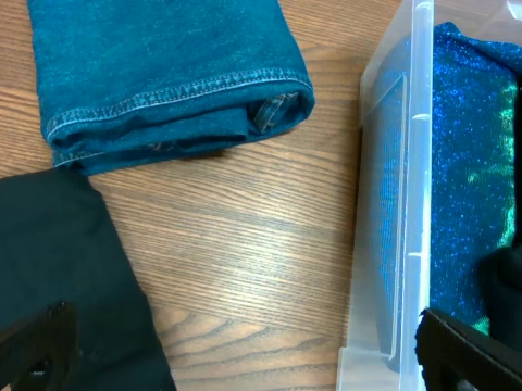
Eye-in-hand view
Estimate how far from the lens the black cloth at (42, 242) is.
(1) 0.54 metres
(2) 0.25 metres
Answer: 2
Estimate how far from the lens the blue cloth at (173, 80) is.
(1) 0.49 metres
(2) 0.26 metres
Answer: 2
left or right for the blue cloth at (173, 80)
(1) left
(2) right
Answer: 1
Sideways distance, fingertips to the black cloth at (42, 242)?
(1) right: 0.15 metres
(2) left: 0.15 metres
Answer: 2
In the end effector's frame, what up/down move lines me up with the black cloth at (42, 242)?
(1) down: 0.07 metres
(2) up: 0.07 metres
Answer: 1
